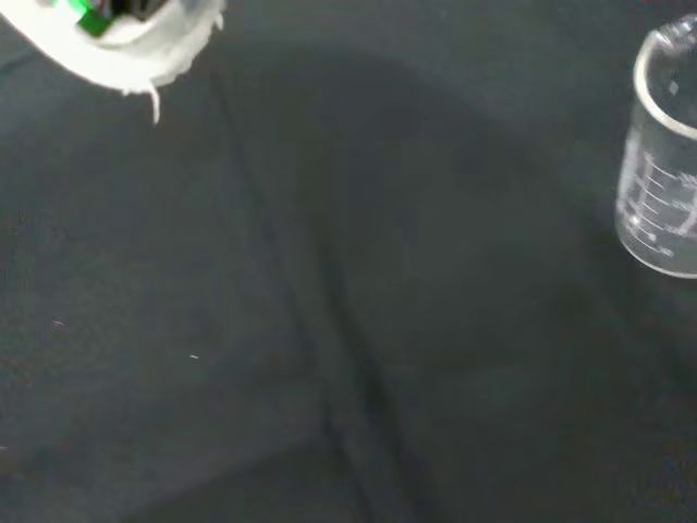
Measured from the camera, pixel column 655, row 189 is 28 centimeters away.
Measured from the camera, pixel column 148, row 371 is 35 centimeters away.
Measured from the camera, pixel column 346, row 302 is 35 centimeters away.
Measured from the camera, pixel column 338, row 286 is 36 centimeters away.
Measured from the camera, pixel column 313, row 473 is 30 centimeters away.
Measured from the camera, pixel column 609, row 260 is 33 centimeters away.
